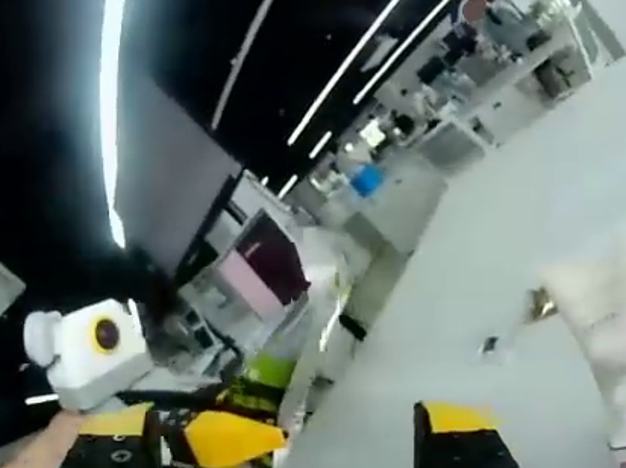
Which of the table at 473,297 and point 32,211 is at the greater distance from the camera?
Point 32,211 is further.
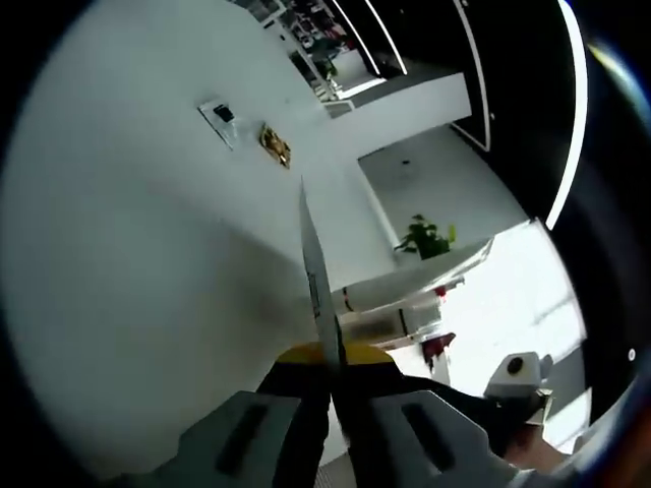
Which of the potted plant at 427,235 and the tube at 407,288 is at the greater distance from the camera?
The potted plant is further.
